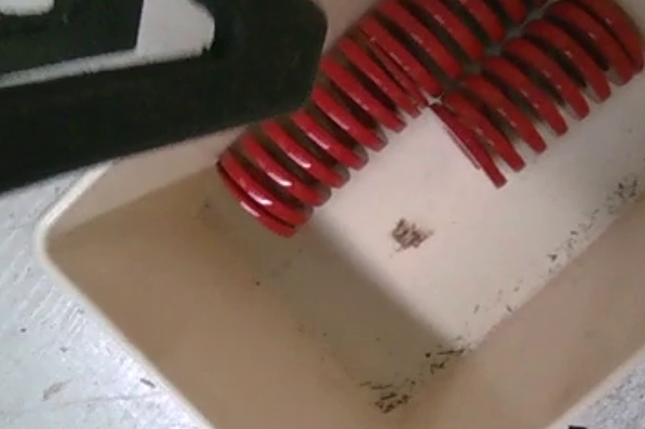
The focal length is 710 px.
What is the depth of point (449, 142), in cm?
20.8
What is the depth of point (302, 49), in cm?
10.0
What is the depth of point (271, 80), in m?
0.098
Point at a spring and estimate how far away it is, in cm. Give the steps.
Location: (406, 57)
Endpoints: (355, 26), (428, 104)
Apparent span = √((428 - 355)² + (104 - 26)²) = 107 px
Real span ≈ 2.8 cm
Depth = focal length · real span / apparent span = 710 · 2.8 / 107 = 18.6 cm
